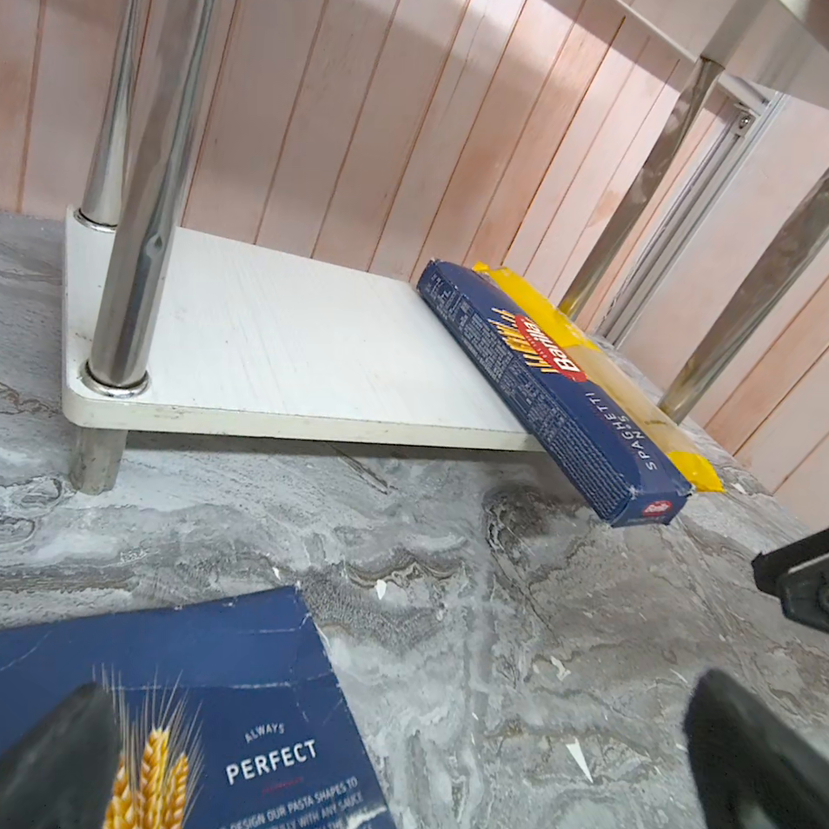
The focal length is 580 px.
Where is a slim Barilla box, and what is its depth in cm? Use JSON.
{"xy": [605, 454], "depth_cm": 35.8}
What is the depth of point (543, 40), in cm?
62.3
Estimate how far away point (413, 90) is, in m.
0.590
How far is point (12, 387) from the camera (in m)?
0.326
